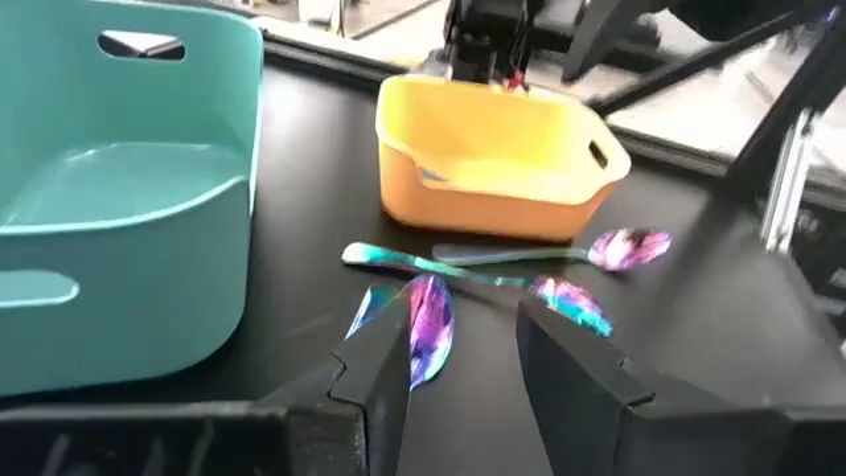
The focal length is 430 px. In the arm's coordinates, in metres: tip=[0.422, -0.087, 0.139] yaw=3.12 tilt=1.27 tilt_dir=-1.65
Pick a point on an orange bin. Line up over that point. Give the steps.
Orange bin: at (504, 163)
Where the gripper would land: below the picture
Error right in the picture ≈ 0.092 m
Error up in the picture ≈ 0.327 m
Picture right, in the arm's axes = (cos(yaw), sin(yaw)) = (cos(3.12), sin(3.12)) = (-1.000, 0.022)
Picture up, in the arm's axes = (-sin(yaw), cos(yaw)) = (-0.022, -1.000)
Move = error right × picture right + error up × picture up = 0.092 × (-1.000, 0.022) + 0.327 × (-0.022, -1.000) = (-0.099, -0.325) m
Target = tip + move = (0.422, -0.087) + (-0.099, -0.325) = (0.323, -0.412) m
Distance to move = √((-0.099)² + (-0.325)²) = 0.340 m
Lined up before moving (within 0.02 m)? 0.340 ≥ 0.02, so no
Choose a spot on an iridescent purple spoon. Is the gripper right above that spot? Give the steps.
Iridescent purple spoon: at (627, 246)
Where the gripper would land: below the picture
Error right in the picture ≈ 0.171 m
Error up in the picture ≈ 0.193 m
Picture right, in the arm's axes = (cos(yaw), sin(yaw)) = (cos(3.12), sin(3.12)) = (-1.000, 0.022)
Picture up, in the arm's axes = (-sin(yaw), cos(yaw)) = (-0.022, -1.000)
Move = error right × picture right + error up × picture up = 0.171 × (-1.000, 0.022) + 0.193 × (-0.022, -1.000) = (-0.175, -0.189) m
Target = tip + move = (0.422, -0.087) + (-0.175, -0.189) = (0.247, -0.276) m
Distance to move = √((-0.175)² + (-0.189)²) = 0.258 m
Lined up (within 0.02 m)? 0.258 ≥ 0.02, so no
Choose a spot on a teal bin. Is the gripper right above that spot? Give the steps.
Teal bin: at (130, 130)
Where the gripper would land: below the picture
Error right in the picture ≈ -0.248 m
Error up in the picture ≈ 0.269 m
Picture right, in the arm's axes = (cos(yaw), sin(yaw)) = (cos(3.12), sin(3.12)) = (-1.000, 0.022)
Picture up, in the arm's axes = (-sin(yaw), cos(yaw)) = (-0.022, -1.000)
Move = error right × picture right + error up × picture up = -0.248 × (-1.000, 0.022) + 0.269 × (-0.022, -1.000) = (0.242, -0.274) m
Target = tip + move = (0.422, -0.087) + (0.242, -0.274) = (0.664, -0.361) m
Distance to move = √(0.242² + (-0.274)²) = 0.366 m
Lined up (within 0.02 m)? 0.366 ≥ 0.02, so no
